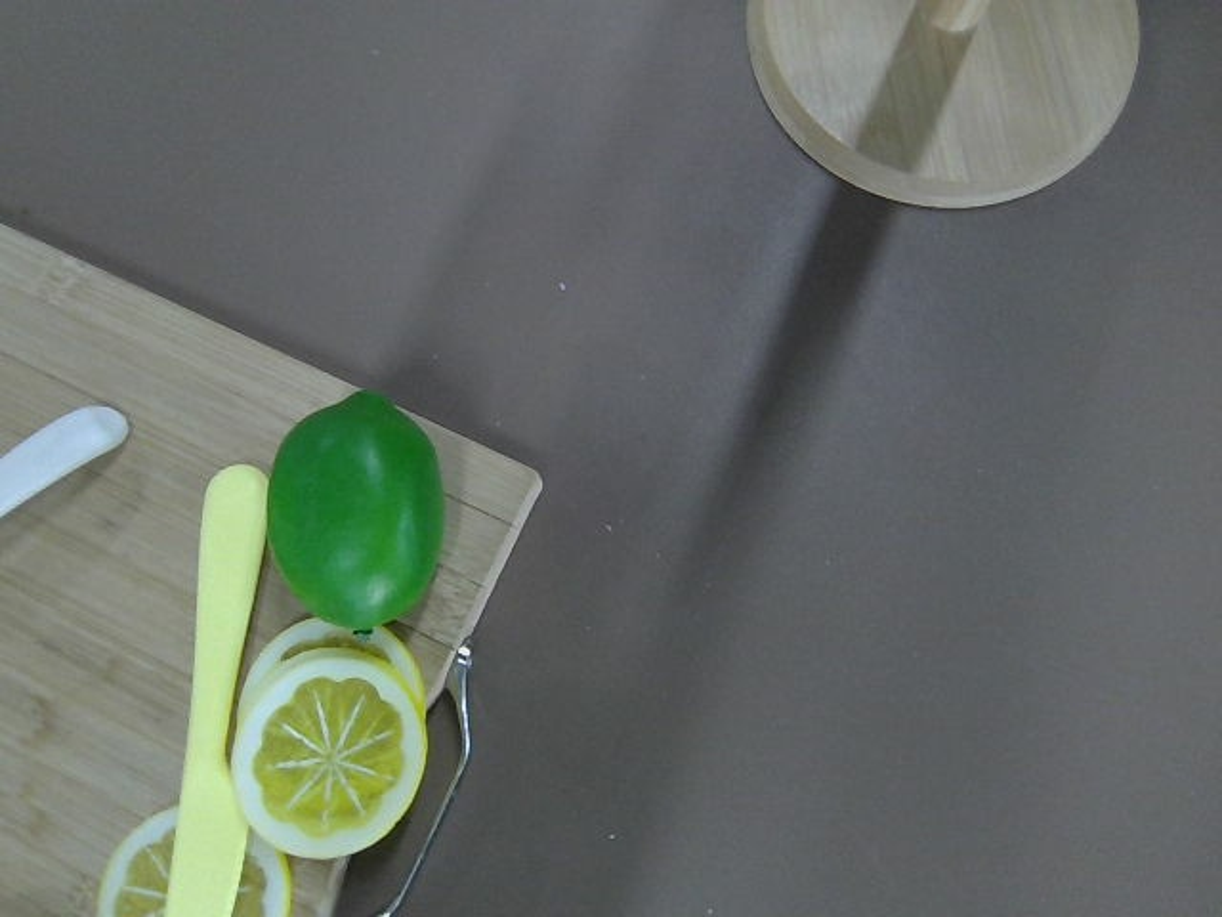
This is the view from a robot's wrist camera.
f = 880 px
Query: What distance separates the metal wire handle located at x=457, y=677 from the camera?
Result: ~29.2 centimetres
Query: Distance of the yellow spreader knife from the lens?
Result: ~26.8 centimetres
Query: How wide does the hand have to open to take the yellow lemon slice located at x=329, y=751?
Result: ~5.7 centimetres
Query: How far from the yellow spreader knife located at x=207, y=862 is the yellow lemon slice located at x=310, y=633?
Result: ~7.4 centimetres
